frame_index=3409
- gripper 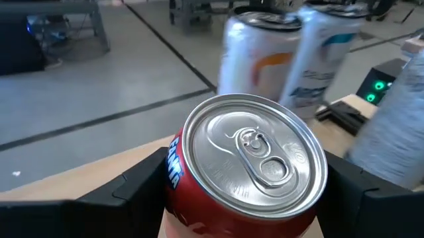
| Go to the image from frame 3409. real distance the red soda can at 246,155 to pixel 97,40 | 3.4 metres |
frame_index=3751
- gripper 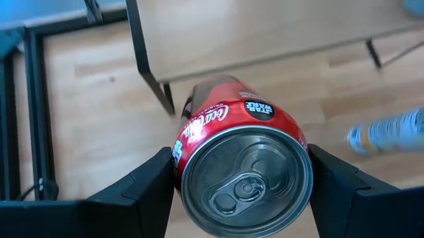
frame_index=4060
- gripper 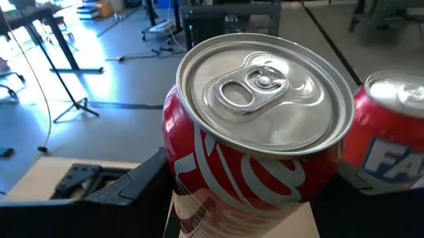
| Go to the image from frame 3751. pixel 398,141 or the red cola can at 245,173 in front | The red cola can at 245,173 |
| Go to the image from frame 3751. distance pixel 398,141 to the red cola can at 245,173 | 0.3 metres |
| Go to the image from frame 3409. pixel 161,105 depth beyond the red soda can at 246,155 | 1.9 metres |
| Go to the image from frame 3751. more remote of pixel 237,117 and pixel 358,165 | Pixel 358,165 |
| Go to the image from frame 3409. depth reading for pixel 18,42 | 2.0 metres |
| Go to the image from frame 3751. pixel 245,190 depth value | 0.1 metres |
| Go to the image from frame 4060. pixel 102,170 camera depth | 0.4 metres |
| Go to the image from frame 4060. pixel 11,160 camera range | 1.7 metres |
